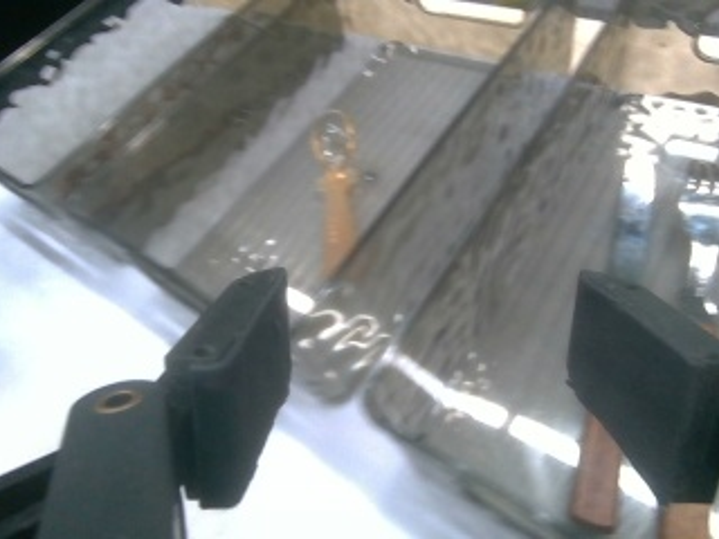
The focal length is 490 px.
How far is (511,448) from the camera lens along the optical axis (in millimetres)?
203

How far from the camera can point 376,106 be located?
0.346m

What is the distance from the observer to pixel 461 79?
33.9 centimetres

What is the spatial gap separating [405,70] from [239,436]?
339 mm

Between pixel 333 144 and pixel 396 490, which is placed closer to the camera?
pixel 396 490

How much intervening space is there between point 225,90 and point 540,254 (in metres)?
0.223

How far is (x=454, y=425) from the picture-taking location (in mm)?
214

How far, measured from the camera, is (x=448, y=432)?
213 mm

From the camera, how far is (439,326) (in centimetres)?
18.1

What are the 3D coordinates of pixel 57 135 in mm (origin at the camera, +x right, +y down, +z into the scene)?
(-241, -107, 401)

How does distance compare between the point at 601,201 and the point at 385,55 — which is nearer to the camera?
the point at 601,201

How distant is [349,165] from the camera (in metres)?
0.315

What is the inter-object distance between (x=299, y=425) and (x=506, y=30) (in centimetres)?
27.7

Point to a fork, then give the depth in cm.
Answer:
(711, 221), 23.3 cm

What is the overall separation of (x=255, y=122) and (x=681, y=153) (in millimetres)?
261

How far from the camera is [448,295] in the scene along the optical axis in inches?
6.96

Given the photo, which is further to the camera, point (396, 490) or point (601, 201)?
point (601, 201)

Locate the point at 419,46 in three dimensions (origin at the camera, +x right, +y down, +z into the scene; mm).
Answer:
(46, -170, 368)
